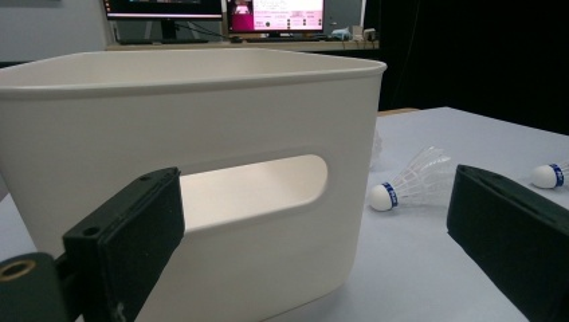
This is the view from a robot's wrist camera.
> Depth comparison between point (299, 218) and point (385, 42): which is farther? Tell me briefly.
Point (385, 42), by depth.
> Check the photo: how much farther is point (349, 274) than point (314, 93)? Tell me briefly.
Around 87 millimeters, I think.
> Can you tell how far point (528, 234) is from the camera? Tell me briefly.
64 millimeters from the camera.
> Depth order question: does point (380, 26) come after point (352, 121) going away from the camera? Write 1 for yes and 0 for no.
1
